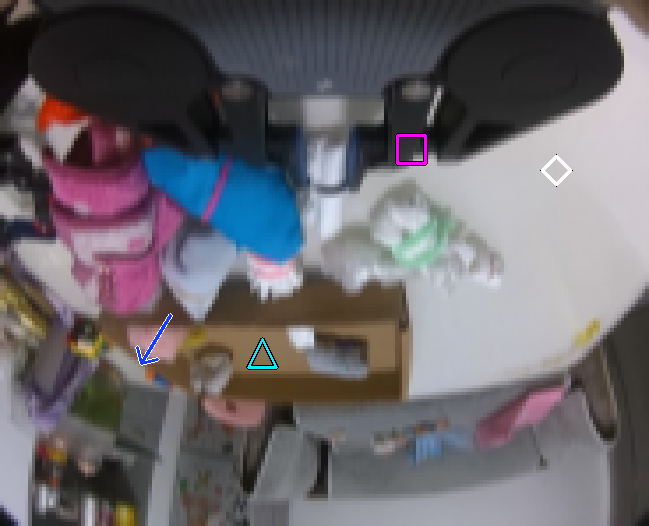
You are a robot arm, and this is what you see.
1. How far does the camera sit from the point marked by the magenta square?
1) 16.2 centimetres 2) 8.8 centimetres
2) 8.8 centimetres
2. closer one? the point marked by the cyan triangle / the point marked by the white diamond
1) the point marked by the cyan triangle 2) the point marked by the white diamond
2) the point marked by the white diamond
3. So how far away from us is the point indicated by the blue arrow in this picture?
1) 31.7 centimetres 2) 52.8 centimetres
1) 31.7 centimetres
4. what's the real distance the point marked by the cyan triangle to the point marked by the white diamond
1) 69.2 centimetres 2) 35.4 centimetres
2) 35.4 centimetres
